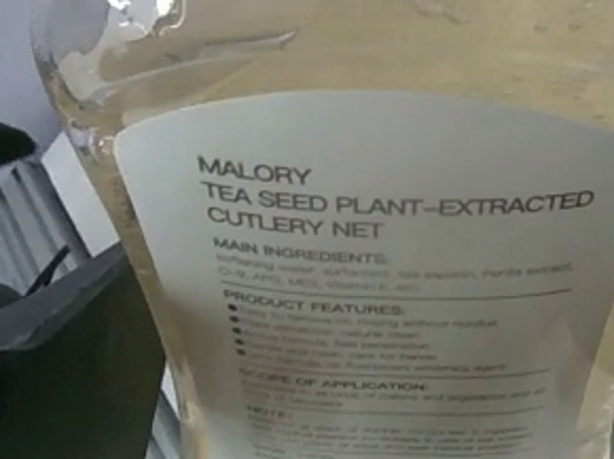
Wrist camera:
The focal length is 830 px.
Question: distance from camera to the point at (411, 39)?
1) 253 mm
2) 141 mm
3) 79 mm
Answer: 3)

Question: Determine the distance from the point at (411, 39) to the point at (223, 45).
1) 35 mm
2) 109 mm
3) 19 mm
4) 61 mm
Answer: 3)

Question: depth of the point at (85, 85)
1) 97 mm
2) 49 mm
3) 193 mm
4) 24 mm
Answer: 1)

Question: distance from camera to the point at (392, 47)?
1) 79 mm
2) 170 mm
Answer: 1)

